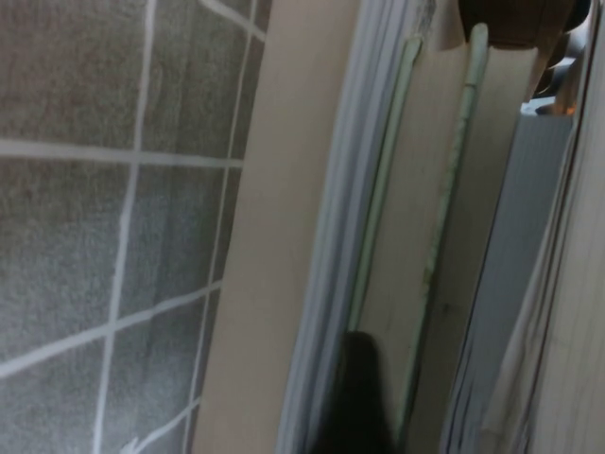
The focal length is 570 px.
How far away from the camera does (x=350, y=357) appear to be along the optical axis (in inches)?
3.94

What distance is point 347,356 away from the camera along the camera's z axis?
10.1 cm

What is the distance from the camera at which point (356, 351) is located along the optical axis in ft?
0.337

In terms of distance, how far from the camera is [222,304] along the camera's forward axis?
18.2cm

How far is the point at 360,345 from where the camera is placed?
0.107m
